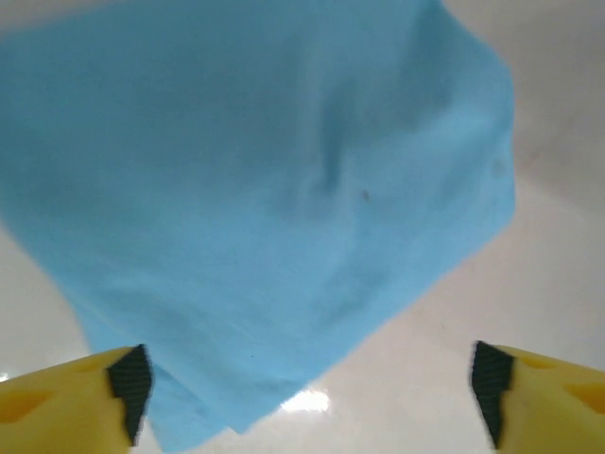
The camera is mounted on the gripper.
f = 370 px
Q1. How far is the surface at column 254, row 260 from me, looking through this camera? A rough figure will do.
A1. It's about 0.17 metres away.

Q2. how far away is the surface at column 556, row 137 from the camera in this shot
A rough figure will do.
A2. About 0.26 metres from the camera.

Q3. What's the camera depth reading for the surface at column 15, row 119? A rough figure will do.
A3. Approximately 0.14 metres.

